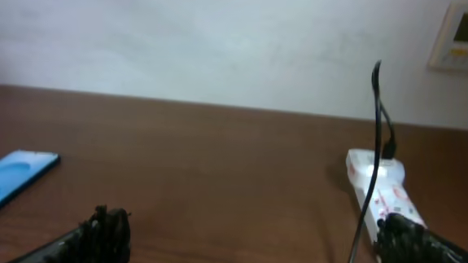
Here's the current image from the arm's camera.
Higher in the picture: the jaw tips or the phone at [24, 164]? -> The phone at [24, 164]
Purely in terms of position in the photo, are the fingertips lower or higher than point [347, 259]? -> Higher
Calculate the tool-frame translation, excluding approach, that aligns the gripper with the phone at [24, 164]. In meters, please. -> Left by 0.336 m, down by 0.134 m
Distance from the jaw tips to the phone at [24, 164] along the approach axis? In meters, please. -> 0.244 m
